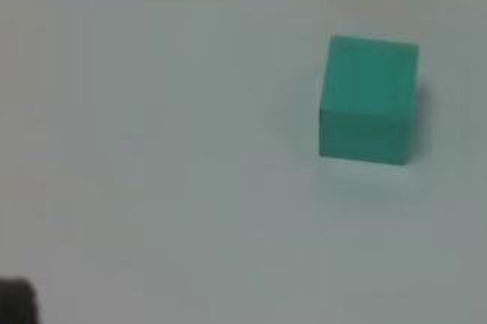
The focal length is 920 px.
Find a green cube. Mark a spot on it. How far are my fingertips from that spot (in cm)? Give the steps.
Where the fingertips would meet: at (358, 309), depth ≈ 12.0 cm
Green cube: at (368, 109), depth ≈ 38.5 cm
Ahead = object depth - fingertip depth = 38.5 - 12.0 = 26.5 cm
Right of the fingertips ≈ 1.0 cm
Down from the fingertips ≈ -1.8 cm
Distance = √(ahead² + right² + down²) = √(26.5² + 1.0² + (-1.8)²) = 26.6 cm
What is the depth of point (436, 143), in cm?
42.5
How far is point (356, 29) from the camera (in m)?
0.467
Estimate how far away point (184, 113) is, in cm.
43.0
